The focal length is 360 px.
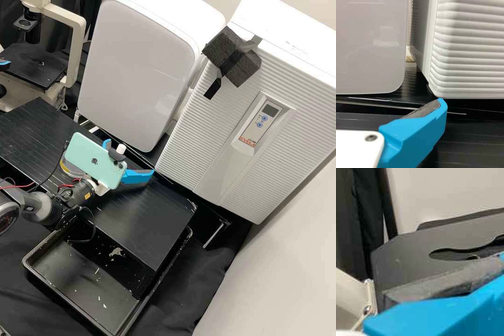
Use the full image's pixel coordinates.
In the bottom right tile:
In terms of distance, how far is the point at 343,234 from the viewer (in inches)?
34.74

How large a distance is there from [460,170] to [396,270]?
67.3cm

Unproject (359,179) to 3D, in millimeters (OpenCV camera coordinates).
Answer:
(-155, -186, 925)

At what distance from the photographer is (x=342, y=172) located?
0.866 meters

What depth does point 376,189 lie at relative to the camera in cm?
93.6

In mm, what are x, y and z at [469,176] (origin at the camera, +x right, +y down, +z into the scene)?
(127, -195, 904)

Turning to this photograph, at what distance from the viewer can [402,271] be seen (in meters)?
0.275

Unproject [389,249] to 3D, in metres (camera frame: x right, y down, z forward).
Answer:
(-0.027, -0.003, 0.325)

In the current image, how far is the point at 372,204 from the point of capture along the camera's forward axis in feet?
3.108

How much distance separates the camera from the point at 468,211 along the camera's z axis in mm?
939

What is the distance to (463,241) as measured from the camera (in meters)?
0.307

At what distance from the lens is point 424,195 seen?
36.99 inches

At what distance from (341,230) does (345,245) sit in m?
0.044

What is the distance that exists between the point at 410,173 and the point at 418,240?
626 millimetres

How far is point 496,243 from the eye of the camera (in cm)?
30.0
